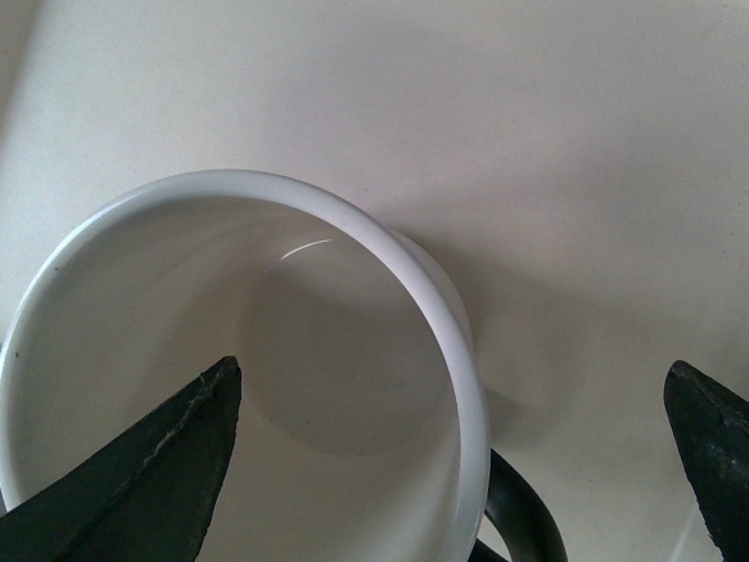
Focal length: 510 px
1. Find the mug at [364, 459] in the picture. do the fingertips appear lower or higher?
The fingertips are higher in the picture.
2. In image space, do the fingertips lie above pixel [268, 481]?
Yes.
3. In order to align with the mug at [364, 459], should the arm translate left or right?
left
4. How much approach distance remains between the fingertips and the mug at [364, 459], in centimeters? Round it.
About 4 cm, forward only.
